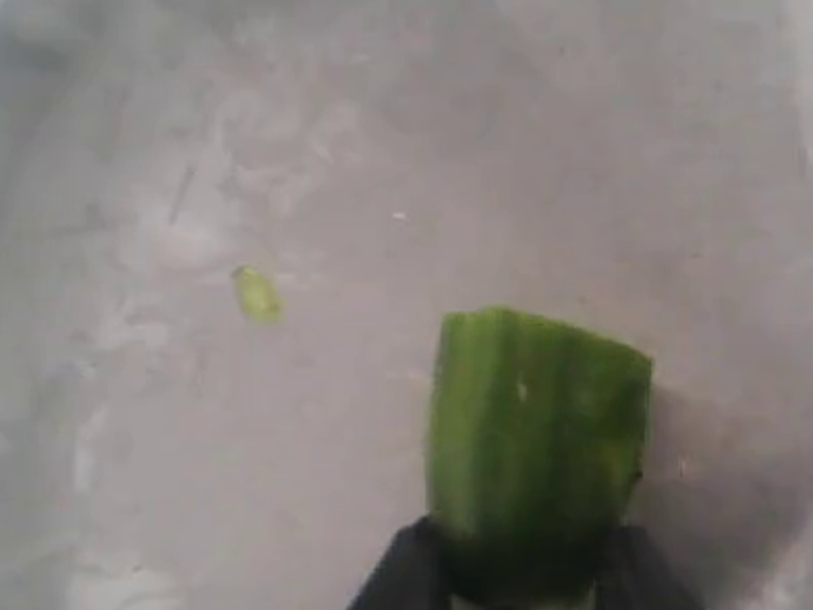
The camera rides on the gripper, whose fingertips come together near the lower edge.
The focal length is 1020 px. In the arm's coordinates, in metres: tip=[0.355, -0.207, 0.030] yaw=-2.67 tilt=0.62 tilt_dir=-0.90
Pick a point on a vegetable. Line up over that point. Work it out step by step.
Vegetable: pixel (538, 442)
Going straight down, the gripper lands at: (531, 602)
Error right in the picture ≈ 0.003 m
Error up in the picture ≈ 0.017 m
Picture right, in the arm's axes = (cos(yaw), sin(yaw)) = (cos(-2.67), sin(-2.67)) = (-0.891, -0.454)
Picture up, in the arm's axes = (-sin(yaw), cos(yaw)) = (0.454, -0.891)
Move = error right × picture right + error up × picture up = 0.003 × (-0.891, -0.454) + 0.017 × (0.454, -0.891) = (0.005, -0.017) m
Goal = tip + move = (0.355, -0.207) + (0.005, -0.017) = (0.360, -0.224) m
Distance to move = √(0.005² + (-0.017)²) = 0.018 m
Already lined up (within 0.02 m)? 0.018 < 0.02, so yes
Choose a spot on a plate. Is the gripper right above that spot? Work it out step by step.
Plate: pixel (158, 191)
Going straight down, the gripper lands at: (531, 602)
Error right in the picture ≈ -0.054 m
Error up in the picture ≈ 0.058 m
Picture right, in the arm's axes = (cos(yaw), sin(yaw)) = (cos(-2.67), sin(-2.67)) = (-0.891, -0.454)
Picture up, in the arm's axes = (-sin(yaw), cos(yaw)) = (0.454, -0.891)
Move = error right × picture right + error up × picture up = -0.054 × (-0.891, -0.454) + 0.058 × (0.454, -0.891) = (0.074, -0.027) m
Goal = tip + move = (0.355, -0.207) + (0.074, -0.027) = (0.429, -0.234) m
Distance to move = √(0.074² + (-0.027)²) = 0.079 m
Lined up (within 0.02 m)? 0.079 ≥ 0.02, so no
